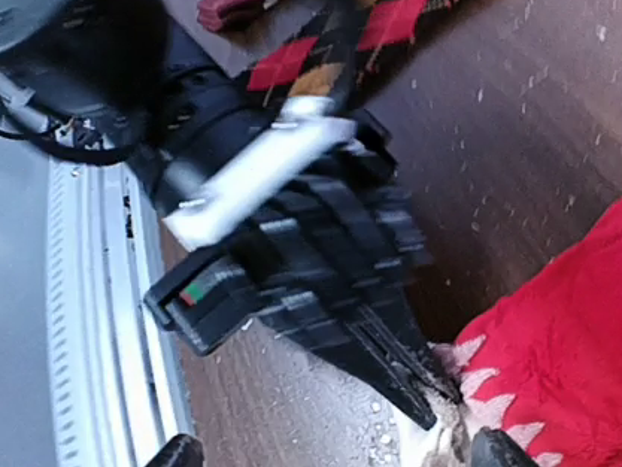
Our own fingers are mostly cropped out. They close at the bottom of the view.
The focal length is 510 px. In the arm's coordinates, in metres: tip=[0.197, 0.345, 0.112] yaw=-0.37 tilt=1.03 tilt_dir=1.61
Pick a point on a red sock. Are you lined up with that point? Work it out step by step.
Red sock: at (609, 349)
Where the gripper would land if lowered straight down: (493, 441)
Offset right in the picture: about 0.049 m
Offset up in the picture: about 0.025 m
Picture right, in the arm's axes = (cos(yaw), sin(yaw)) = (cos(-0.37), sin(-0.37)) = (0.932, -0.362)
Picture up, in the arm's axes = (-sin(yaw), cos(yaw)) = (0.362, 0.932)
Move = offset right * picture right + offset up * picture up = 0.049 * (0.932, -0.362) + 0.025 * (0.362, 0.932) = (0.055, 0.006) m
Goal = tip + move = (0.197, 0.345) + (0.055, 0.006) = (0.252, 0.351) m
Length of the move = sqrt(0.055^2 + 0.006^2) = 0.055 m
Lined up (within 0.02 m)? 0.055 >= 0.02, so no
